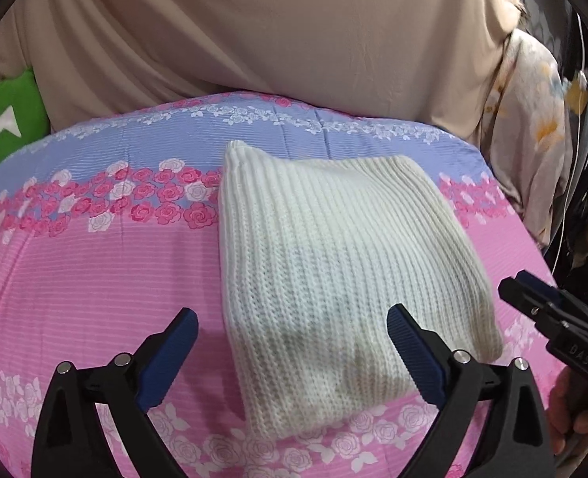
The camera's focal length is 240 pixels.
Which sits in front relative to the camera, the spot at x=152, y=306 or the spot at x=326, y=390?
=> The spot at x=326, y=390.
Looking at this photo, what's the depth of the spot at x=317, y=205?
=> Approximately 0.180 meters.
Camera distance of the spot at x=117, y=340?
=> Approximately 0.143 meters.
